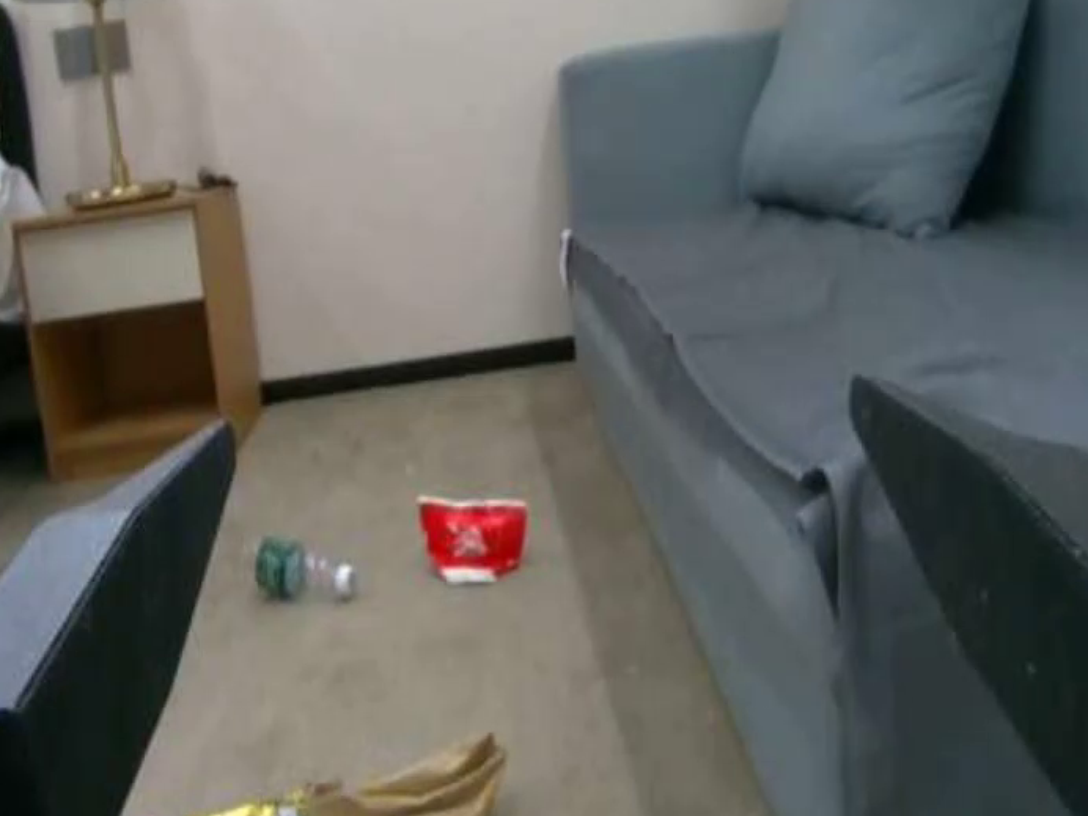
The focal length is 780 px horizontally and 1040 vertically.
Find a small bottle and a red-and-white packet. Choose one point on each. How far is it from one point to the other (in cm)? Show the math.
Small bottle: at (288, 568), depth ≈ 113.5 cm
Red-and-white packet: at (477, 536), depth ≈ 114.4 cm
Gap across the image ≈ 27.7 cm
Depth gap = 114.4 − 113.5 = 0.9 cm
Distance = √(gap across the image² + depth gap²) = √(27.7² + 0.9²) = 27.7 cm
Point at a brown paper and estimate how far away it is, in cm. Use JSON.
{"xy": [430, 808], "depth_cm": 71.4}
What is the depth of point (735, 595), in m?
0.699
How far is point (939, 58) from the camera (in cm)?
116.8
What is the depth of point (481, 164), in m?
1.958
